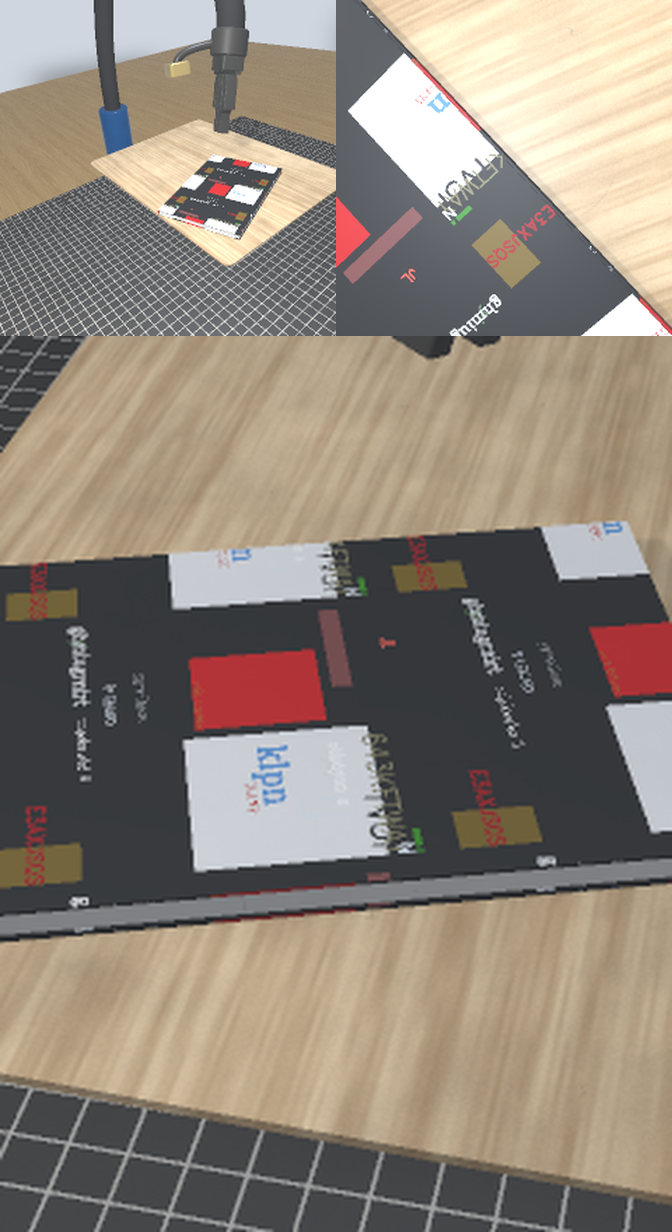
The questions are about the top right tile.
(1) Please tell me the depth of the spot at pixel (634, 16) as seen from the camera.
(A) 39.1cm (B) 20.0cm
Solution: B
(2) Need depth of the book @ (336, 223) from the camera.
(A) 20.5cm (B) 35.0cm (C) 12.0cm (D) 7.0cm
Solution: A
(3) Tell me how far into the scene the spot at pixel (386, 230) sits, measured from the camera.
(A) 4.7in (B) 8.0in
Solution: B
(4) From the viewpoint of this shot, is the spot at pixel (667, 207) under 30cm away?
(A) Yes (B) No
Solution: A
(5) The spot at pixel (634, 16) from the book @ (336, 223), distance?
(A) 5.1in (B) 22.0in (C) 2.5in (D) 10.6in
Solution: A
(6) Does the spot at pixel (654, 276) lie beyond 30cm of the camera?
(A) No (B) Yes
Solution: A
